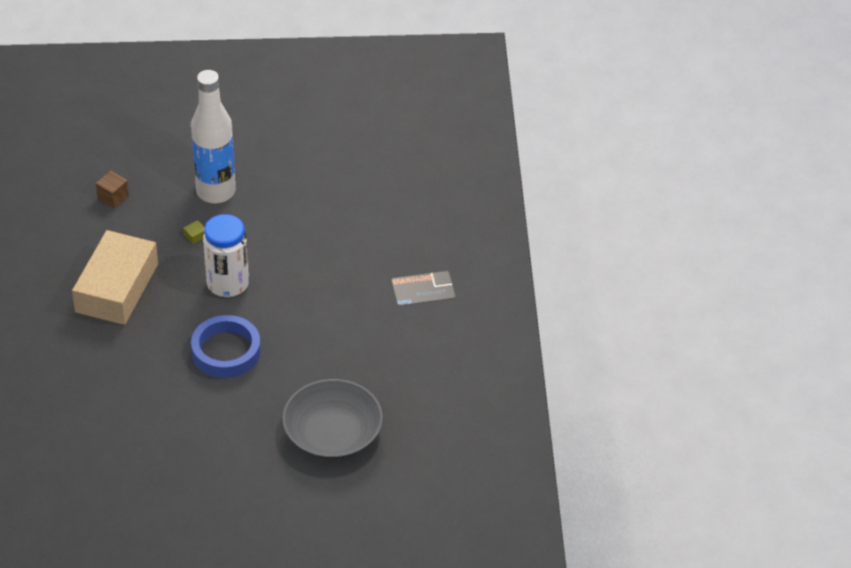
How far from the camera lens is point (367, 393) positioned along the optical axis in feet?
10.820

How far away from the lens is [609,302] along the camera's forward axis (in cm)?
457.7

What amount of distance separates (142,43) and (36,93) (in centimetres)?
19.8

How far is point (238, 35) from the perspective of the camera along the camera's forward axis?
16.683 feet

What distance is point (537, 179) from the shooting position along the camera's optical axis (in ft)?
15.752

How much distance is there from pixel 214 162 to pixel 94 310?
0.294 metres

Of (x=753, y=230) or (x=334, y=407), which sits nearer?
(x=334, y=407)

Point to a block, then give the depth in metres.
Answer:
(112, 189), 3.555 metres

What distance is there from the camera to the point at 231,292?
3.443 meters

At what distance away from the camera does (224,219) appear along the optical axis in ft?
11.146

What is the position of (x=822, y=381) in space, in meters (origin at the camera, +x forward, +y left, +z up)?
(4.450, -0.748, -0.183)

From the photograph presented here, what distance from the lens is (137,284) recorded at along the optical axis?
342.9 centimetres

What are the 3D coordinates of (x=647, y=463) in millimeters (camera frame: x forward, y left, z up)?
(4310, -405, -328)

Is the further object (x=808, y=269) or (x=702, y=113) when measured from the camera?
(x=702, y=113)

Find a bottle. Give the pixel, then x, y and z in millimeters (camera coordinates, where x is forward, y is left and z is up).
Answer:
(212, 143), at (3493, 316, 208)

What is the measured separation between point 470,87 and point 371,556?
3.051 feet

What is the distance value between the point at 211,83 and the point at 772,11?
2064 mm

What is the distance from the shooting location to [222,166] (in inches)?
139.15

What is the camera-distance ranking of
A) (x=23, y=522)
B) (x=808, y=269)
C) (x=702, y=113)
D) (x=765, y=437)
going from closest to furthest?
1. (x=23, y=522)
2. (x=765, y=437)
3. (x=808, y=269)
4. (x=702, y=113)
